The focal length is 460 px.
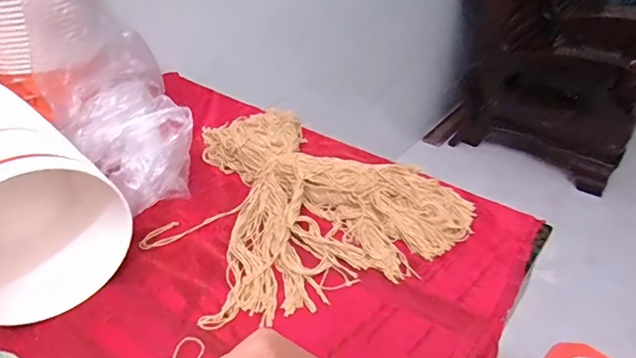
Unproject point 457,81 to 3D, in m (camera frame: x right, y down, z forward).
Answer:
(0.575, -0.404, 1.901)

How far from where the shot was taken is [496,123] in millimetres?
2058

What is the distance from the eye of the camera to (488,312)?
18.70 inches

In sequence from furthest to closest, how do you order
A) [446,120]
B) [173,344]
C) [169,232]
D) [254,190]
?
[446,120] > [254,190] > [169,232] > [173,344]

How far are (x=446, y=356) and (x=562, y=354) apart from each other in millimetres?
495

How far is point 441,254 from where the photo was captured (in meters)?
0.535

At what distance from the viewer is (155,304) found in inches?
18.74

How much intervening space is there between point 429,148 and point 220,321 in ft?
6.944

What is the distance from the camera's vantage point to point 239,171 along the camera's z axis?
2.194 ft

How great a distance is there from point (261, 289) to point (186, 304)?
0.078 metres

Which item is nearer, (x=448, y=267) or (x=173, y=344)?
(x=173, y=344)

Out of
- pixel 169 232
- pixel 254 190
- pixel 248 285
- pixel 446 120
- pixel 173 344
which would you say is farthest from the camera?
pixel 446 120

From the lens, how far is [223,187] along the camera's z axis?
648 millimetres

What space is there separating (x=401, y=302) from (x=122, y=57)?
1.861ft

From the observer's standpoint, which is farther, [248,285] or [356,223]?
[356,223]

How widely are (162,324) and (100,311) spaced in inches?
2.57

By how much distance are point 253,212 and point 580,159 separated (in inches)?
68.87

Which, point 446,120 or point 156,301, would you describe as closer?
point 156,301

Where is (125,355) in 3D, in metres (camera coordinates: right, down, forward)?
(-0.178, 0.164, 0.427)

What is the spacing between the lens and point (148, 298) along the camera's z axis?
481mm

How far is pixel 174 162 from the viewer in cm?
58.9

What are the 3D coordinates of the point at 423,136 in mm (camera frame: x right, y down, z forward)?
(548, -224, 2398)

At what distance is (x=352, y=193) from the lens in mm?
582
